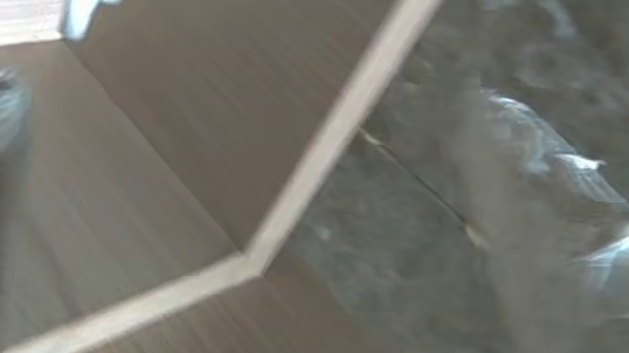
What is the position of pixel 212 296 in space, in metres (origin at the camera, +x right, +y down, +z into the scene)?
(-0.036, 0.042, 0.266)

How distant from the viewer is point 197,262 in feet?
0.83

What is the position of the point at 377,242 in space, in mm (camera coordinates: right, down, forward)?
(29, 32, 384)

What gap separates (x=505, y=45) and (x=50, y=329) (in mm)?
213

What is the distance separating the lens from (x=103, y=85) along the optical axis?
29.0 cm

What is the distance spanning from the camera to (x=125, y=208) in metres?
0.25

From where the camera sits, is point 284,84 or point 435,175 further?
point 435,175

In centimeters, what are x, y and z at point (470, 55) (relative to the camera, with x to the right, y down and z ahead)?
(6.4, -5.1, 33.3)

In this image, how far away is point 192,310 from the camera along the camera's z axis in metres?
0.26

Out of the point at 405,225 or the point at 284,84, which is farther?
the point at 405,225

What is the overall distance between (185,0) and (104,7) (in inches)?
2.04

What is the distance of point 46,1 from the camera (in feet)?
0.91

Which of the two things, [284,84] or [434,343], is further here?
[434,343]

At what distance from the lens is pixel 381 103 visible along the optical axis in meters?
0.37

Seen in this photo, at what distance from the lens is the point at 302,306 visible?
0.28m

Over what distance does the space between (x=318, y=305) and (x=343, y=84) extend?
97 mm

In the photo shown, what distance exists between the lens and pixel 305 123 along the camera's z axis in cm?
23.8

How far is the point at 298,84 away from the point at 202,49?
0.140 ft

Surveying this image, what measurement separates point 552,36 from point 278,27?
0.415ft

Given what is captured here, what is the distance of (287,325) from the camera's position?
27.3 centimetres

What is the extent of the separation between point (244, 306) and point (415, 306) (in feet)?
0.43
